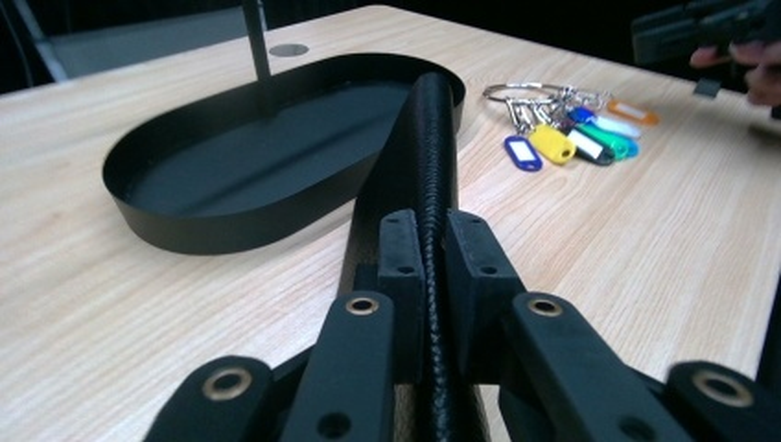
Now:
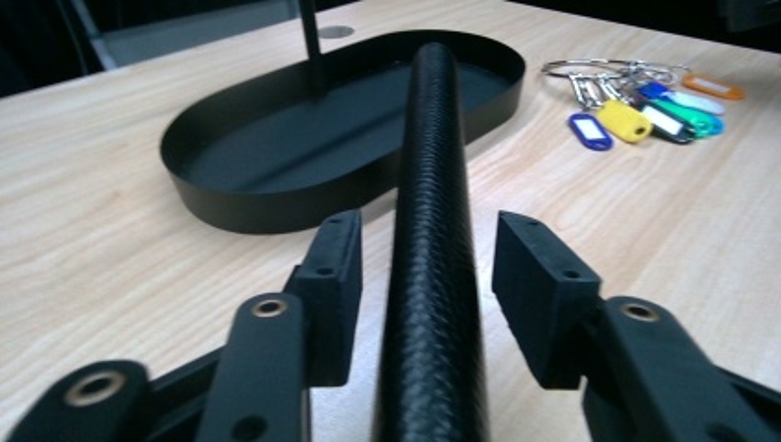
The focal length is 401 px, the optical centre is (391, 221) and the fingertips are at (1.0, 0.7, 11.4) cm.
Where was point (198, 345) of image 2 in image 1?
[136, 367]
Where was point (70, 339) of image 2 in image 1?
[2, 366]
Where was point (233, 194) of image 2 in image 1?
[176, 215]
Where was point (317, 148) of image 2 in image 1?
[266, 168]
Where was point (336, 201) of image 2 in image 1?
[280, 222]
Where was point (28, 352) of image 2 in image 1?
out of view
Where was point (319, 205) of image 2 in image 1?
[263, 226]
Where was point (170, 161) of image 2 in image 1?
[112, 182]
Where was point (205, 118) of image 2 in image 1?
[154, 137]
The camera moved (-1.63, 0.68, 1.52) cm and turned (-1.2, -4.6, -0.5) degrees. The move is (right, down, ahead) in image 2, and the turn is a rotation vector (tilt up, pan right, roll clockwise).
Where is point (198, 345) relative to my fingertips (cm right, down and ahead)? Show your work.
Match in image 1: (136, 367)
Lens distortion: small
With the camera's turn undone = (136, 367) rotated by (1.2, 4.6, 0.5) degrees = (180, 349)
Shift in x = 180 − 198 = -18 px
Pixels from centre = 180 − 391 = -211 px
Depth = (focal length × move right − pixels from centre × move ahead) / shift = (401 × (-1.63) − (-211) × 1.52) / (-18) = (-653.63 − (-320.72)) / (-18) = -332.91 / (-18) = 18.5 cm
Right of the camera = (x − centre x) × depth / focal length = (198 − 391) × 18.5 / 401 = -8.9 cm
Down from the camera = (y − centre y) × depth / focal length = (345 − 221) × 18.5 / 401 = 5.7 cm
Offset = (right, down, depth) − fingertips = (-8.9, 5.7, 18.5) − (1.0, 0.7, 11.4) = (-9.9, 5.0, 7.1) cm
Would the fingertips close on that exact spot? no
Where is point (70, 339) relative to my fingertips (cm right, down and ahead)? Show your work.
Match in image 1: (2, 366)
Lens distortion: small, but there's too little parallax to triangulate reliably
Depth by eye ≈ 18.3 cm
Right of the camera ≈ -14.8 cm
Down from the camera ≈ 5.5 cm
Offset = (right, down, depth) − fingertips = (-14.8, 5.5, 18.3) − (1.0, 0.7, 11.4) = (-15.8, 4.8, 6.9) cm
Would the fingertips close on that exact spot? no
